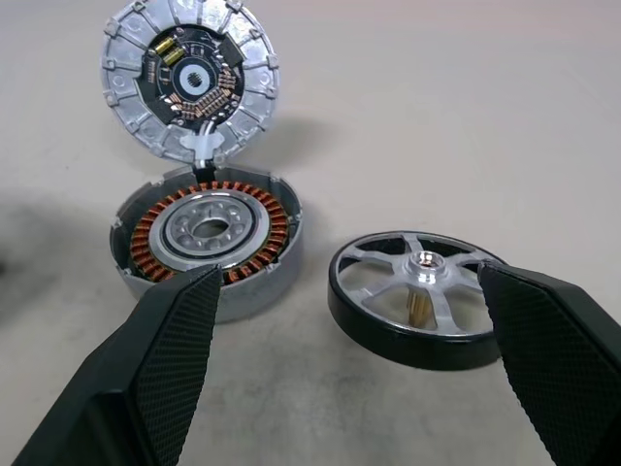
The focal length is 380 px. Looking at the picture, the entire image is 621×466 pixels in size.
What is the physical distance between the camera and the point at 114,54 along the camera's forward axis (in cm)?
19.1

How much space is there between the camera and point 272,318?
7.08 inches

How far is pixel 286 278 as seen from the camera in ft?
0.602

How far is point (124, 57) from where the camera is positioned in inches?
7.58

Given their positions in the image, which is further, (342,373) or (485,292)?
(342,373)

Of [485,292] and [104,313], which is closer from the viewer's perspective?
[485,292]

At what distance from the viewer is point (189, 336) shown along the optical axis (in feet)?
0.258

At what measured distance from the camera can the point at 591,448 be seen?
63 mm

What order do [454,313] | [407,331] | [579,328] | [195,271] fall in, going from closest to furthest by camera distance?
[579,328] < [195,271] < [407,331] < [454,313]

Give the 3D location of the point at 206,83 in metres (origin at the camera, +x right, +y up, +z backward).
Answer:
(-0.055, 0.082, -0.211)

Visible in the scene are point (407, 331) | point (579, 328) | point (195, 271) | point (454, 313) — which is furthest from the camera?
point (454, 313)

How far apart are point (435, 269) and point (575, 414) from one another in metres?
0.097

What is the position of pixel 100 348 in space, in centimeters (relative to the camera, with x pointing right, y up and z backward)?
(-3.5, -2.0, -6.5)

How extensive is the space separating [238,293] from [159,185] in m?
0.085

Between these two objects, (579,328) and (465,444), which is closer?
(579,328)

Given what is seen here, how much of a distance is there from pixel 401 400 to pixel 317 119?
0.733 ft

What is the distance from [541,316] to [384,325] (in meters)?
0.068

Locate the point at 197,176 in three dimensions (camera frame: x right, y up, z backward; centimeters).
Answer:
(-6.2, 3.2, -21.8)

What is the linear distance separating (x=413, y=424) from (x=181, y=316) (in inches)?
4.45

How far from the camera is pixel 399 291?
0.621 feet

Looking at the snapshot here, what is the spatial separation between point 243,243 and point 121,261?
5.4 cm

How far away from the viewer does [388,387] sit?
0.515 ft

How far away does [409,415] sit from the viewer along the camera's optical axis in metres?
0.149
